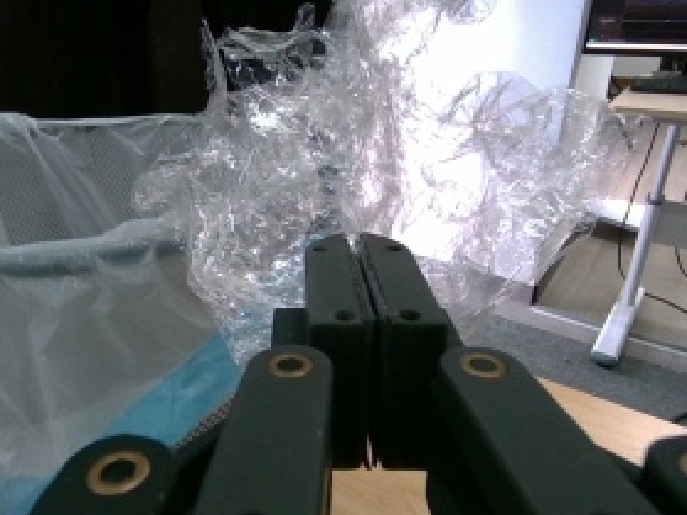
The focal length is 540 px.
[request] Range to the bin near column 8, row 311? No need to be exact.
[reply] 18 centimetres
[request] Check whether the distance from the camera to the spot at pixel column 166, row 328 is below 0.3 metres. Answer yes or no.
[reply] yes
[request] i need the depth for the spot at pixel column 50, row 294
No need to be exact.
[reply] 18 centimetres
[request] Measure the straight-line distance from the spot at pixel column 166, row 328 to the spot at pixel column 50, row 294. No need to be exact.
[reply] 4 centimetres
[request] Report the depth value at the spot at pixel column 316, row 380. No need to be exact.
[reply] 7 centimetres
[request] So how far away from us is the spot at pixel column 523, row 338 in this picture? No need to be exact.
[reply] 170 centimetres
